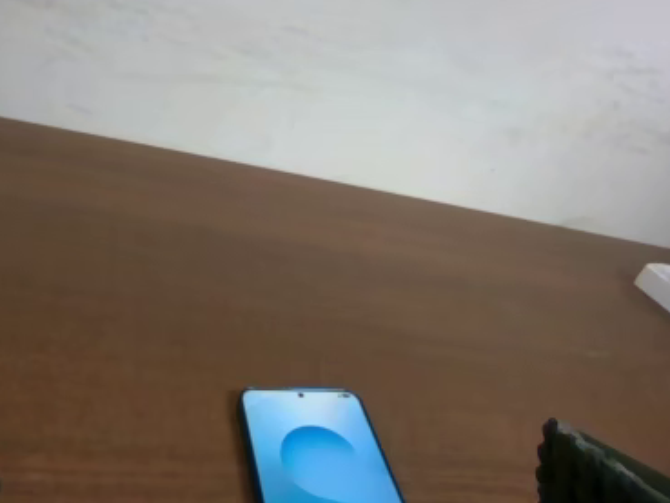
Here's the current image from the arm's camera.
- Need to know if the spot at pixel (13, 438) is further from the camera than the spot at pixel (496, 180).
- no
- What's the depth to the spot at pixel (616, 207)? No need to be exact.
- 0.76 metres, roughly.
- I wonder if the spot at pixel (552, 111) is further away from the camera than the spot at pixel (264, 443).
- yes
- How far off is the spot at pixel (298, 164) from whoever took this picture? No need to be exact.
- Estimated at 0.64 metres.
- Tell me the distance from the viewpoint to the spot at pixel (587, 82). No need to be exact.
- It's 0.66 metres away.
